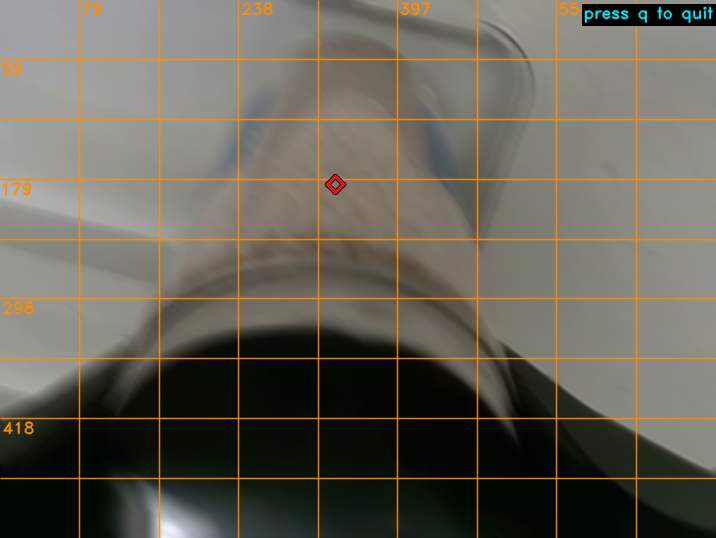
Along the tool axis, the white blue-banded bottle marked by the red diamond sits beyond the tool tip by 12 mm.
